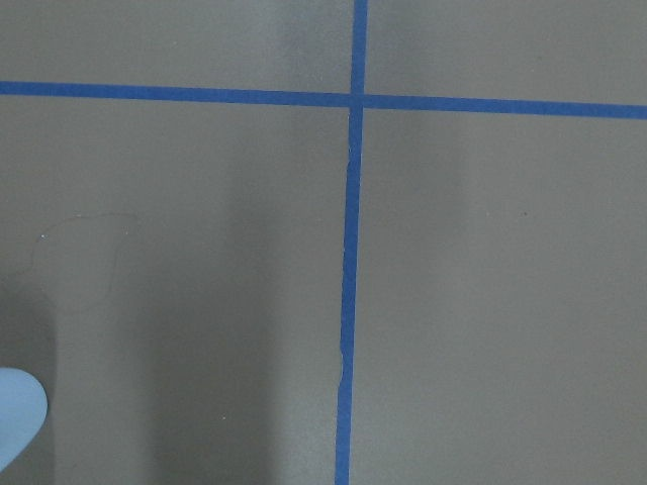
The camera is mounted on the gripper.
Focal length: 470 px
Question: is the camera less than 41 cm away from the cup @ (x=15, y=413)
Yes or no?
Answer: yes

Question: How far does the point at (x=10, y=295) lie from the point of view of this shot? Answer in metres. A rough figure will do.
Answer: It's roughly 0.34 m from the lens.

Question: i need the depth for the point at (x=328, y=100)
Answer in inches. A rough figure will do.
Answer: Estimated at 13 in.

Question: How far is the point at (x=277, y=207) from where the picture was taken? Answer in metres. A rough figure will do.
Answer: 0.34 m from the camera.

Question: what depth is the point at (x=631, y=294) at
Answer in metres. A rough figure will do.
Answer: 0.34 m, roughly.

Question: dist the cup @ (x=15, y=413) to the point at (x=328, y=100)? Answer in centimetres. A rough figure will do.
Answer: Around 30 cm.

